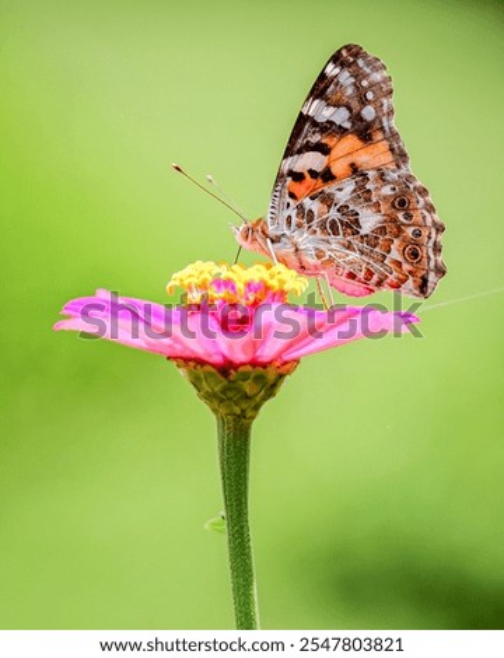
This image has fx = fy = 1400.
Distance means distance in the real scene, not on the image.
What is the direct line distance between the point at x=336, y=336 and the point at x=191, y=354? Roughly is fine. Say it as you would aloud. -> Two centimetres.
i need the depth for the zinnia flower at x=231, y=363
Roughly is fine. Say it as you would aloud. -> Twenty-one centimetres.
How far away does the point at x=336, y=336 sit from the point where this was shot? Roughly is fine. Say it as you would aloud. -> Twenty-one centimetres.
